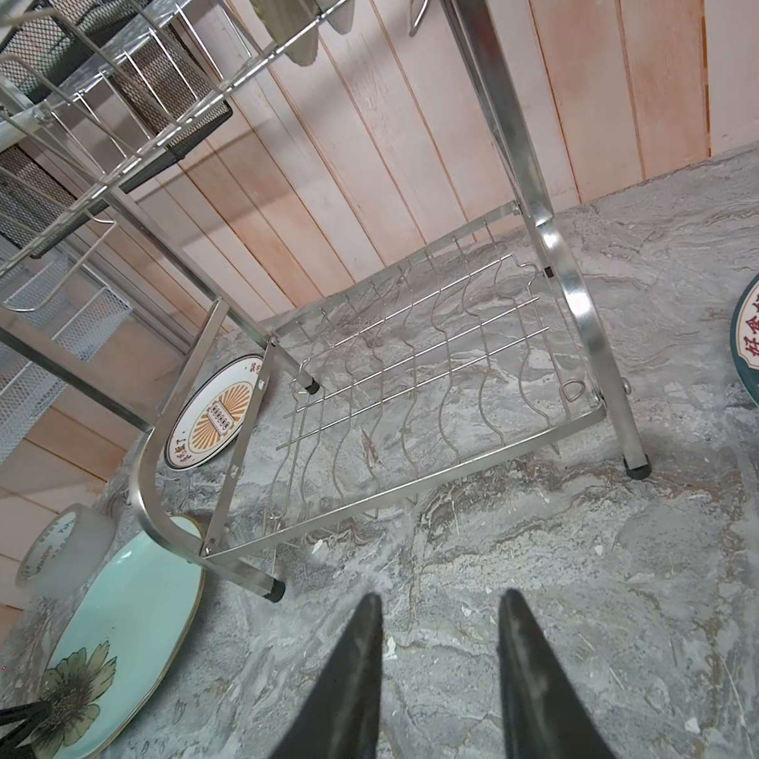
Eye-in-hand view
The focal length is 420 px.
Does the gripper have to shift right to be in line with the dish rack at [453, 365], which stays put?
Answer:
yes
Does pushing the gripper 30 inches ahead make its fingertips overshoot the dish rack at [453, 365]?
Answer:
yes
